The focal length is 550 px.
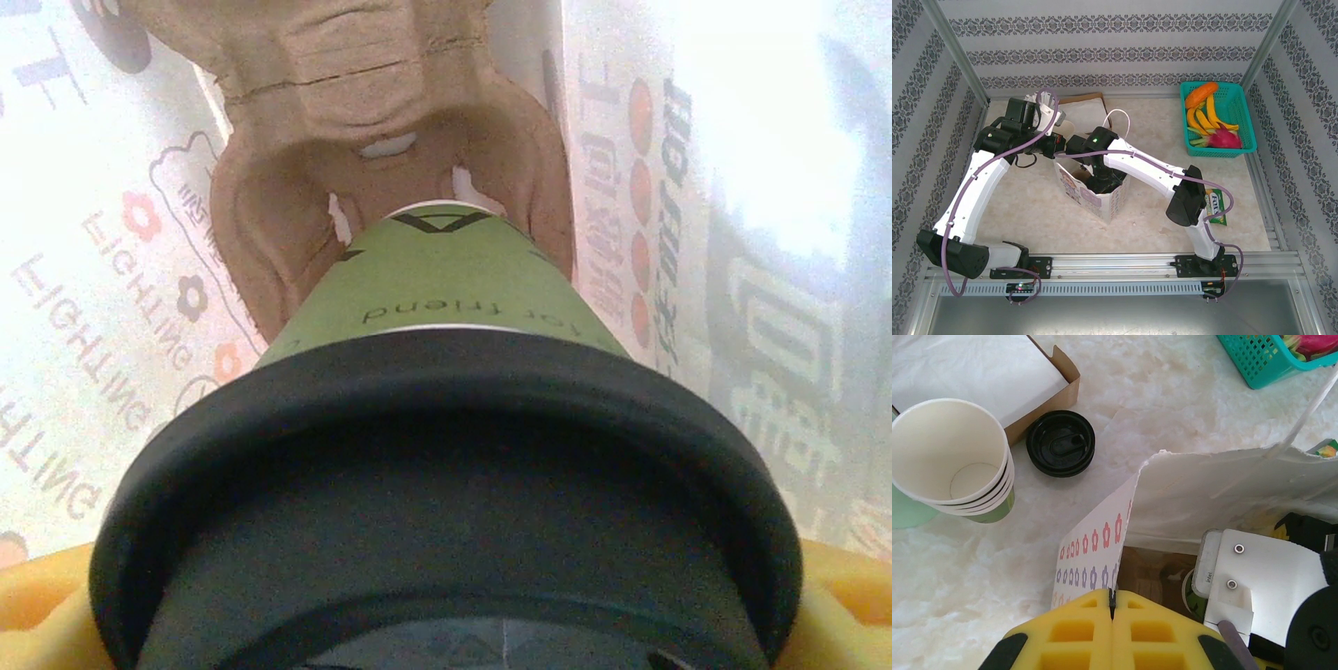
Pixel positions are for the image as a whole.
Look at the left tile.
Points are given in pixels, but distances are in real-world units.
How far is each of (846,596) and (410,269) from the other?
0.075 m

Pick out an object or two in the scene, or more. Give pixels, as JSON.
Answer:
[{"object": "cardboard carrier", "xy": [278, 209]}, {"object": "bag", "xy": [84, 280]}, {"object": "takeout coffee", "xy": [447, 293]}]

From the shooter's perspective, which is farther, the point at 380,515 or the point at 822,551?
the point at 822,551

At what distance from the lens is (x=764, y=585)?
0.231 ft

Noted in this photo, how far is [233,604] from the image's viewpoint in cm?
5.4

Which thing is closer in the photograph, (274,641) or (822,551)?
(274,641)

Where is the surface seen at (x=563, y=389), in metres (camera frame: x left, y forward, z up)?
(-0.012, 0.056, -0.005)

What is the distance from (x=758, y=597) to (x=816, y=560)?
1.1cm

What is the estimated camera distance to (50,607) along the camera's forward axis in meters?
0.070

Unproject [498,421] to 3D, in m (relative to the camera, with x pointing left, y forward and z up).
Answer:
(-0.006, 0.060, -0.009)

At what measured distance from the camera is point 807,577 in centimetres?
7.3

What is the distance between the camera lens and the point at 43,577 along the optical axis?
0.071 m

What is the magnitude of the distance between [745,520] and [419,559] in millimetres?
41

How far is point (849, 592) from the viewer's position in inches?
2.71

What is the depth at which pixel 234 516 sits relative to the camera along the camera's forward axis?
0.061 meters

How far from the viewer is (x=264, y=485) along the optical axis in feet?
0.201

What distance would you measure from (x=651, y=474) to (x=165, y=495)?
55 millimetres

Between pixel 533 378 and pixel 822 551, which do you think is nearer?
pixel 533 378
